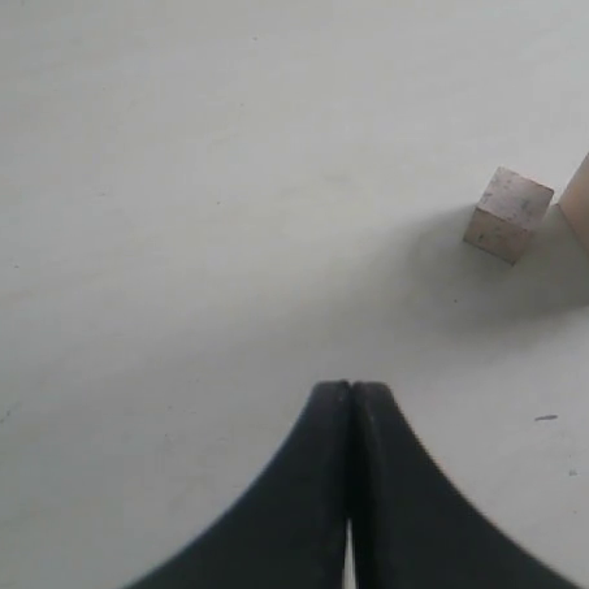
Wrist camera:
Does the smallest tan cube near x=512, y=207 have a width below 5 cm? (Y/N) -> Y
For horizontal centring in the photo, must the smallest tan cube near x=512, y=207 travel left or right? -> left
